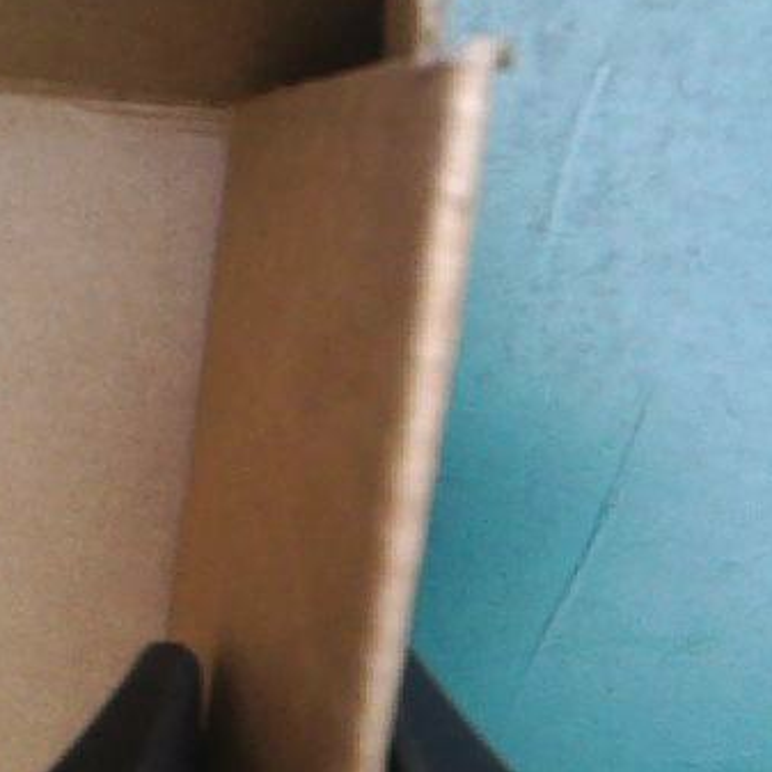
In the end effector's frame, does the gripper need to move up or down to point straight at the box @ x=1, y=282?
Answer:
up
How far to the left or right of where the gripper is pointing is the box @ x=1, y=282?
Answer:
left: 4.2 centimetres
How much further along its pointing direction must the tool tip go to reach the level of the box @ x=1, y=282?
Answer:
6.7 centimetres
